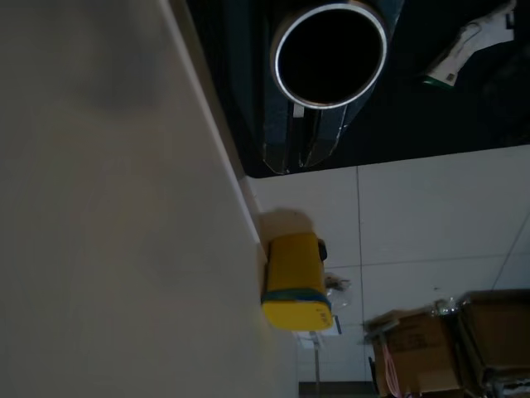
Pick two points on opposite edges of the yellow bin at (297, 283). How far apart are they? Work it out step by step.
True span ~ 17.7 cm
Endpoints: (267, 287), (323, 280)
Apparent span = sqrt((323 - 267)**2 + (287 - 280)**2) = 56 px
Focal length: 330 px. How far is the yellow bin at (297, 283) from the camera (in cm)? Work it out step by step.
Depth = focal length * true span / apparent span = 330 * 17.7 / 56 = 104.3 cm
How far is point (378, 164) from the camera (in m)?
0.924
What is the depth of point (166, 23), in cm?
62.3
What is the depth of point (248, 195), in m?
0.995
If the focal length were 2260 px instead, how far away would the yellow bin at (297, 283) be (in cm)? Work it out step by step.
Depth = focal length * true span / apparent span = 2260 * 17.7 / 56 = 714.3 cm
